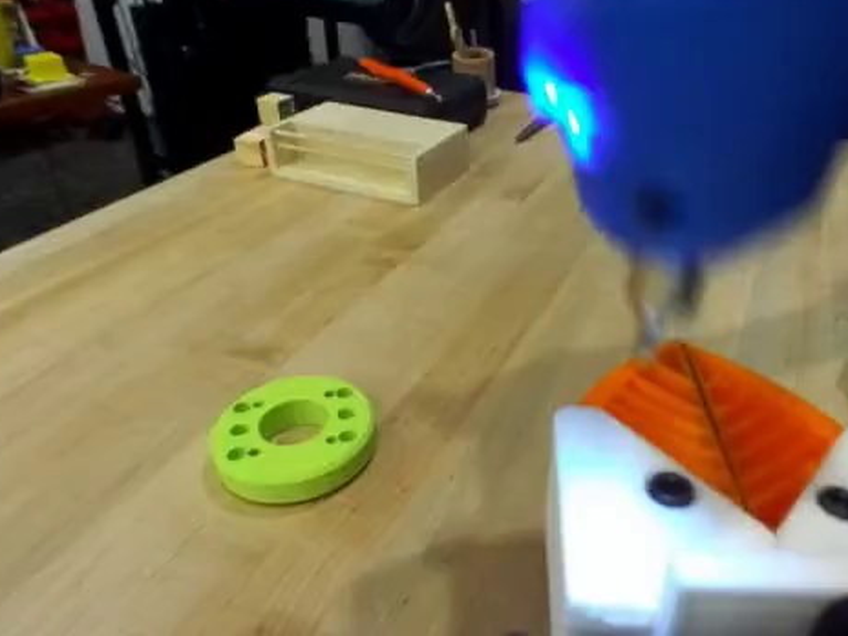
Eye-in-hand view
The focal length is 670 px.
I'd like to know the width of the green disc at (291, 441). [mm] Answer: 85 millimeters
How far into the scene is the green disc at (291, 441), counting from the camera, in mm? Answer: 384 millimeters
